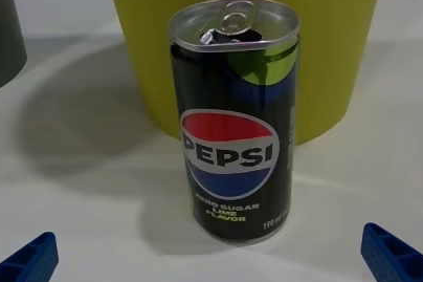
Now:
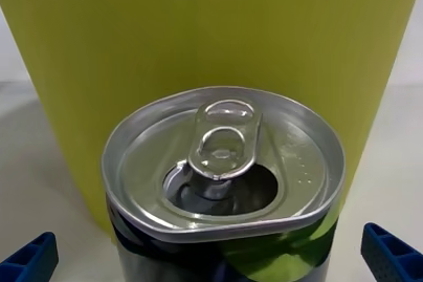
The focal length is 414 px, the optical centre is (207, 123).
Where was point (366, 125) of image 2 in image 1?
[351, 47]
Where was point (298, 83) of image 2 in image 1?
[291, 3]
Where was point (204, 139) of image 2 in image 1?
[224, 19]
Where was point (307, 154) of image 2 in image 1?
[280, 25]
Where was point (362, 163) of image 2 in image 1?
[361, 92]
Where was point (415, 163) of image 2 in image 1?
[404, 93]
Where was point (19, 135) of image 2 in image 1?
[94, 70]
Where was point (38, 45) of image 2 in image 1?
out of view
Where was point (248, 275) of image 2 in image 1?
[242, 77]
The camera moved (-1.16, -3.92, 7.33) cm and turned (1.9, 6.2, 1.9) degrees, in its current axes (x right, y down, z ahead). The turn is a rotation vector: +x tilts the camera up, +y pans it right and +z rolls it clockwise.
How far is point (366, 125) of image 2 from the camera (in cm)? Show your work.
In image 1: (351, 47)
Lens distortion: small
With the camera's turn undone = (351, 47) rotated by (-1.9, -6.2, -1.9) degrees = (300, 59)
Parallax in x = 300 - 366 = -66 px
Pixels from centre = 300 - 207 = 93 px
Depth = (focal length · move right - pixels from centre · move ahead) / parallax = (414 · (-1.16) - 93 · 7.33) / (-66) = (-480.24 - 681.69) / (-66) = -1161.93 / (-66) = 17.6 cm
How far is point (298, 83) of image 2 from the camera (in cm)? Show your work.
In image 1: (291, 3)
Lens distortion: small
With the camera's turn undone = (291, 3) rotated by (-1.9, -6.2, -1.9) degrees = (241, 18)
Parallax in y = 18 - 83 = -65 px
Pixels from centre = 18 - 123 = -105 px
Depth = (focal length · move down - pixels from centre · move ahead) / parallax = (414 · (-3.92) - (-105) · 7.33) / (-65) = (-1622.88 - (-769.65)) / (-65) = -853.23 / (-65) = 13.1 cm
